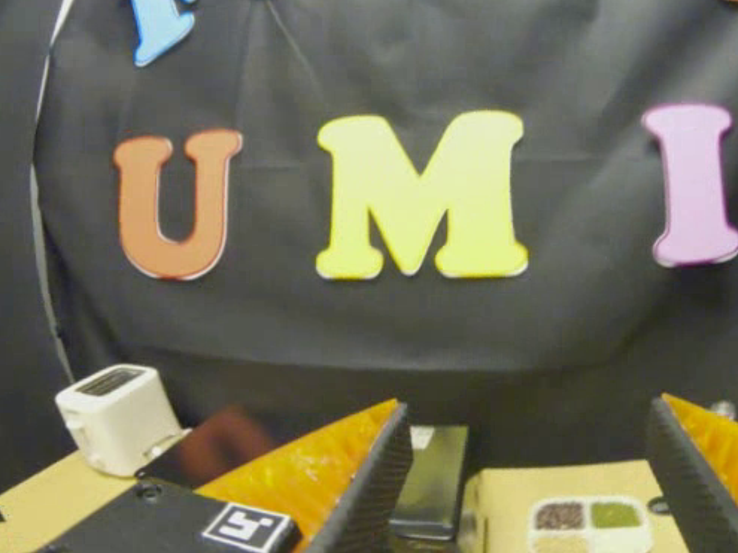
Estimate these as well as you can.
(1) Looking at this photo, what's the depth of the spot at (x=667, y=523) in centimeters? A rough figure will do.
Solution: 45 cm, roughly.
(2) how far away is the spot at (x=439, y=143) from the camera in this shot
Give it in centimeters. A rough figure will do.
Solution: Roughly 69 cm from the viewpoint.
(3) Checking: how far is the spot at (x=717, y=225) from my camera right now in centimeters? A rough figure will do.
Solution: Roughly 57 cm.
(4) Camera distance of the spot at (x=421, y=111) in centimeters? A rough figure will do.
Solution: 69 cm from the camera.
